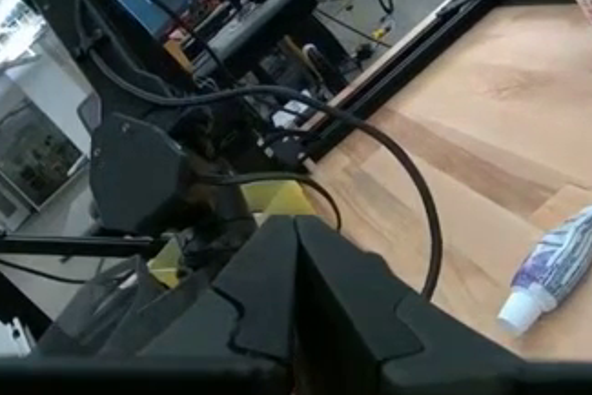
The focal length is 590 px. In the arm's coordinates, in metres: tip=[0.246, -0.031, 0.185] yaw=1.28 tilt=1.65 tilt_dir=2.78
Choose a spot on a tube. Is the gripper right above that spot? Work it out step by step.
Tube: at (558, 263)
Where the gripper would land: below the picture
Gap right in the picture ≈ 0.060 m
Gap up in the picture ≈ 0.195 m
Picture right, in the arm's axes = (cos(yaw), sin(yaw)) = (cos(1.28), sin(1.28)) = (0.287, 0.958)
Picture up, in the arm's axes = (-sin(yaw), cos(yaw)) = (-0.958, 0.287)
Move = gap right * picture right + gap up * picture up = 0.060 * (0.287, 0.958) + 0.195 * (-0.958, 0.287) = (-0.170, 0.113) m
Goal = tip + move = (0.246, -0.031) + (-0.170, 0.113) = (0.076, 0.082) m
Length of the move = sqrt((-0.170)^2 + 0.113^2) = 0.204 m
Lined up (within 0.02 m)? 0.204 >= 0.02, so no
